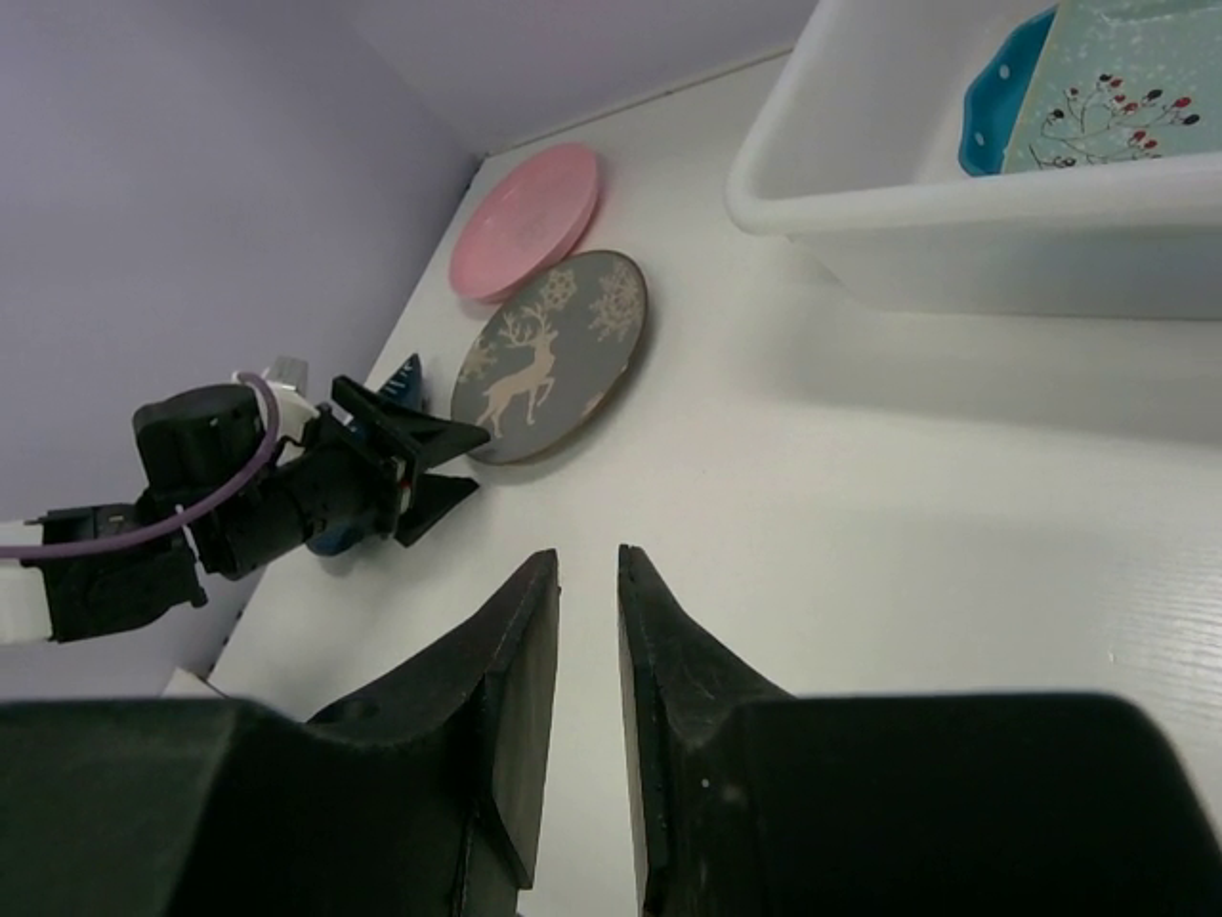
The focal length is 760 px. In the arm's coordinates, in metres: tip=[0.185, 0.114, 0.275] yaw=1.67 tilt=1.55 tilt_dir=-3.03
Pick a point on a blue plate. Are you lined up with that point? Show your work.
Blue plate: at (995, 96)
Spot straight below the gripper: (967, 820)
Gap right in the image ≈ 0.135 m
Gap up in the image ≈ 0.330 m
Image right, in the arm's axes = (cos(yaw), sin(yaw)) = (cos(1.67), sin(1.67)) = (-0.099, 0.995)
Image up, in the arm's axes = (-sin(yaw), cos(yaw)) = (-0.995, -0.099)
Move = gap right × image right + gap up × image up = 0.135 × (-0.099, 0.995) + 0.330 × (-0.995, -0.099) = (-0.342, 0.102) m
New position = tip + move = (0.185, 0.114) + (-0.342, 0.102) = (-0.157, 0.216) m
Length of the move = √((-0.342)² + 0.102²) = 0.357 m
Lined up (within 0.02 m)? 0.357 ≥ 0.02, so no
